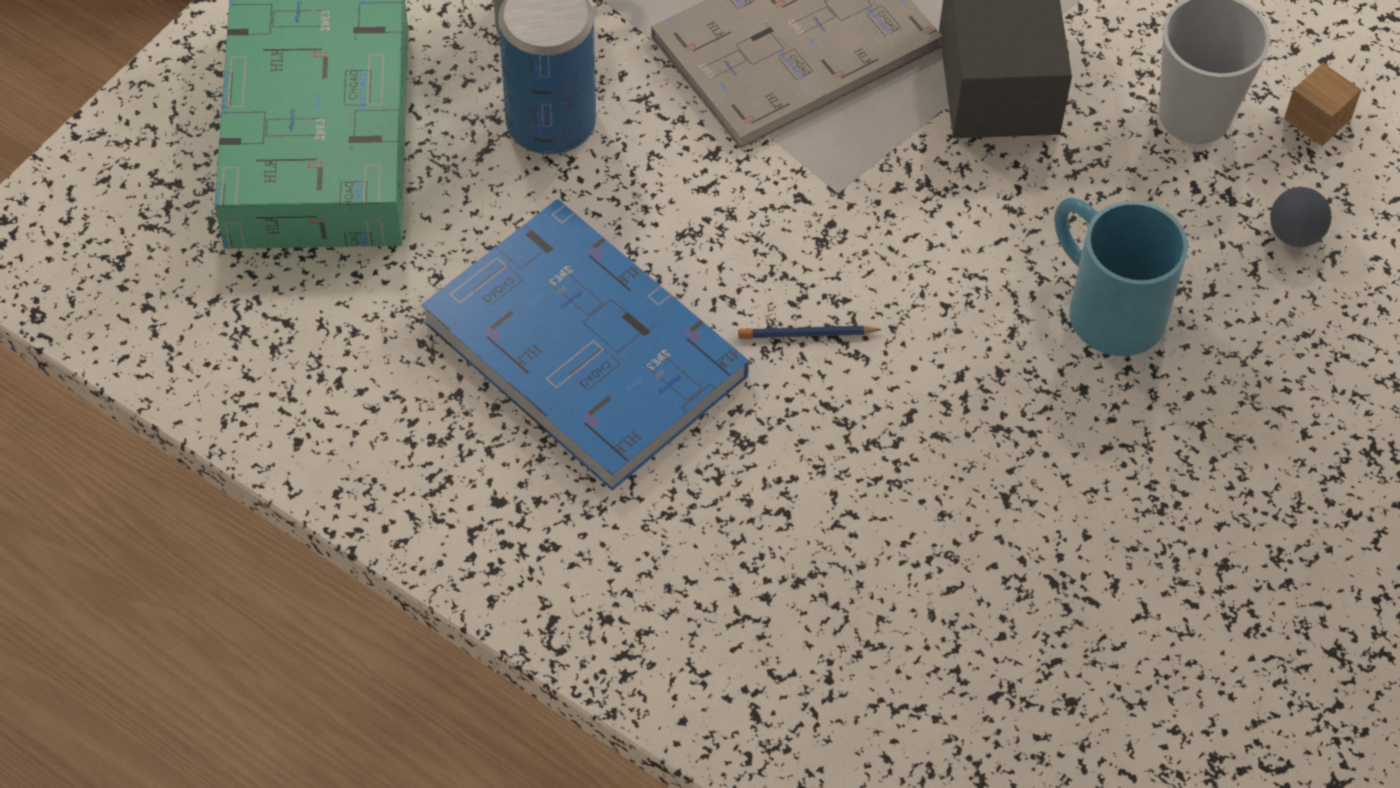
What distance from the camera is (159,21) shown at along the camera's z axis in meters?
3.25

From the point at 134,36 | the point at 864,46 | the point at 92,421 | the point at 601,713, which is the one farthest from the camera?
the point at 134,36

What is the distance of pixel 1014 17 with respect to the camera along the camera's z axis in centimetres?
203.2

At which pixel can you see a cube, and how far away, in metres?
[1322, 104], 2.038 metres

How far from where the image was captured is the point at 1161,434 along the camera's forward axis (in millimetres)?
1930

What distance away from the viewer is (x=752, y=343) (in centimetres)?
196.4

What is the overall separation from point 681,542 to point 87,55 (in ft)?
5.18

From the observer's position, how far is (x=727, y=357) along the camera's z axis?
1.93 meters

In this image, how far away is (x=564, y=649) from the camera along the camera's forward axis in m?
1.84

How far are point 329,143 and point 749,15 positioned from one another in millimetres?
335

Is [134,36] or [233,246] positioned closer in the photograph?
[233,246]

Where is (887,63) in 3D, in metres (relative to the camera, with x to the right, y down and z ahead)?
(0.137, -0.242, 2.079)

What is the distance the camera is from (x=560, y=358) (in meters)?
1.93

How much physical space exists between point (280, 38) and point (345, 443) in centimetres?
31.7

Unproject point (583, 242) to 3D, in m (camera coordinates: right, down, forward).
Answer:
(-0.081, -0.106, 1.981)

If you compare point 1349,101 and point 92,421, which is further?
point 92,421

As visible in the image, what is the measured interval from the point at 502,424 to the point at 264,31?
0.35m

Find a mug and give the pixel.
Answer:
(1128,253)

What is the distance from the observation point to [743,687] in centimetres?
182.4
